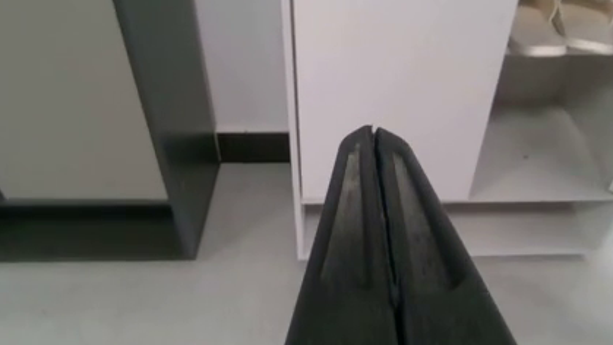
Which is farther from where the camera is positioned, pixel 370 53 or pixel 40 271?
pixel 40 271

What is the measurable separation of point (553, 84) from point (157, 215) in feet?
2.204

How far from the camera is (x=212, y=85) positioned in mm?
814

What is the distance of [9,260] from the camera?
72.5 cm

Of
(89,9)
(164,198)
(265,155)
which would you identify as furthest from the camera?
(265,155)

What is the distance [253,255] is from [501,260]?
375mm

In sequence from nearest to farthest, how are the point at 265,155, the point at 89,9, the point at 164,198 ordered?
the point at 89,9 < the point at 164,198 < the point at 265,155

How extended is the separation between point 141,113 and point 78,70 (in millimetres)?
77

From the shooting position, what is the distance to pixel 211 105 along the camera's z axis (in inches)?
32.96

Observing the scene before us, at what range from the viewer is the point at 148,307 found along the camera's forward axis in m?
0.672

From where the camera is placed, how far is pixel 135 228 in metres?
0.728

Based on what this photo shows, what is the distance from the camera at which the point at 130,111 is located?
1.825 feet

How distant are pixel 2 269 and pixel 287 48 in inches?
21.85

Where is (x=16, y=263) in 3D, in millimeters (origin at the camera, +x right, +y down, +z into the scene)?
(-428, 136, 735)

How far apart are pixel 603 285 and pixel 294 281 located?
450 mm

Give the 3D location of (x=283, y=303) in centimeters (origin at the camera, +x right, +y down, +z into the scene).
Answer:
(-3.1, 18.1, 66.7)

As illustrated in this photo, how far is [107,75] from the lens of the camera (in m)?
0.527

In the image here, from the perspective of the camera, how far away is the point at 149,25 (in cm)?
55.6

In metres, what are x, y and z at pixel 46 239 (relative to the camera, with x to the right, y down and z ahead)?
(-0.383, 0.098, 0.729)

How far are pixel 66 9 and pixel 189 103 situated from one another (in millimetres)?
243

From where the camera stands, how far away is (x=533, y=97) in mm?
780

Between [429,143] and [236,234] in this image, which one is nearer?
[429,143]

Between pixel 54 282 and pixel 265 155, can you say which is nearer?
pixel 54 282
